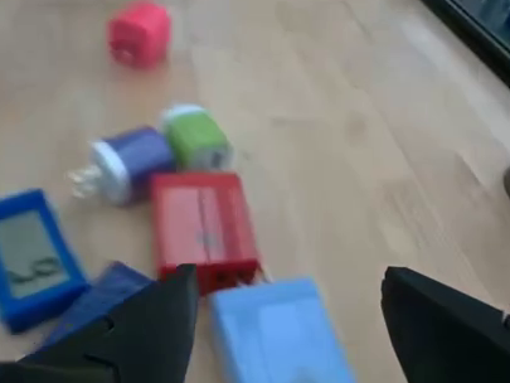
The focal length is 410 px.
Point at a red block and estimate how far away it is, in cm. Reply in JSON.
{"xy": [203, 226], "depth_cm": 18.7}
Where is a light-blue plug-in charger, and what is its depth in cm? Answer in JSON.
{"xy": [287, 369], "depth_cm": 15.0}
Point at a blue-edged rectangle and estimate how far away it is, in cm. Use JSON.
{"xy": [33, 272], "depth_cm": 17.3}
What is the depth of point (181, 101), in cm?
28.8
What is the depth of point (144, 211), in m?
0.22
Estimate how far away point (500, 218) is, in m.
0.26
